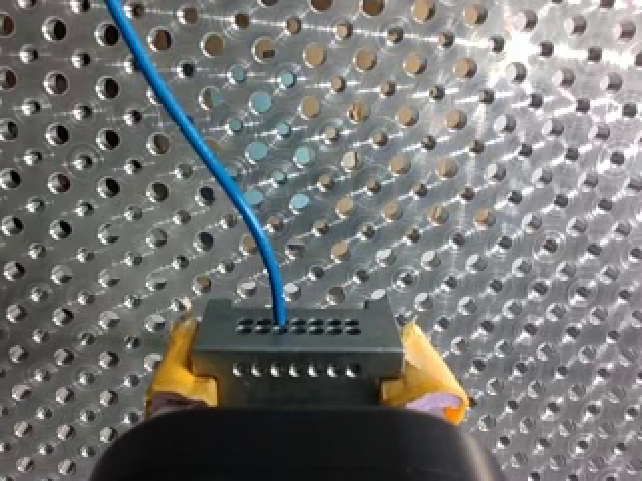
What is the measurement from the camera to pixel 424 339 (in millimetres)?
140

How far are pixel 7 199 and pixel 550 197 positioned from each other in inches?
9.07

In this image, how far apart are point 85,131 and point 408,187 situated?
136mm

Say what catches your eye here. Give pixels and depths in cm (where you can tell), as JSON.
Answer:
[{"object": "connector", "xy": [293, 349], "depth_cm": 12.7}, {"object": "blue cable", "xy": [207, 151]}, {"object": "perforated table", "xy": [512, 201], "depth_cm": 26.7}]

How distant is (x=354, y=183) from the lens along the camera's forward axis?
258 mm

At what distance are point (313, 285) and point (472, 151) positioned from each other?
8.9 centimetres

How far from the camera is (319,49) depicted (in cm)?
24.2

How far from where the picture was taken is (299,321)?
0.14 meters

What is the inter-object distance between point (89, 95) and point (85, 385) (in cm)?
13.2

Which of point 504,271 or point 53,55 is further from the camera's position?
point 504,271

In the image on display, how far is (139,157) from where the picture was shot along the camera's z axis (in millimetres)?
247

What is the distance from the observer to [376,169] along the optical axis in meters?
0.26

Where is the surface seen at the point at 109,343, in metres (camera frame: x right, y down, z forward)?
(-0.097, 0.047, 0.270)

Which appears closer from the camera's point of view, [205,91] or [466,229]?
[205,91]

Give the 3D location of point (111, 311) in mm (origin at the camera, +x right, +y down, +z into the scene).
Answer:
(-94, 32, 266)

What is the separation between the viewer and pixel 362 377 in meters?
0.13

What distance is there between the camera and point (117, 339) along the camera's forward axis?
0.27m

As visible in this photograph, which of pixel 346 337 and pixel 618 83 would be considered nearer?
pixel 346 337
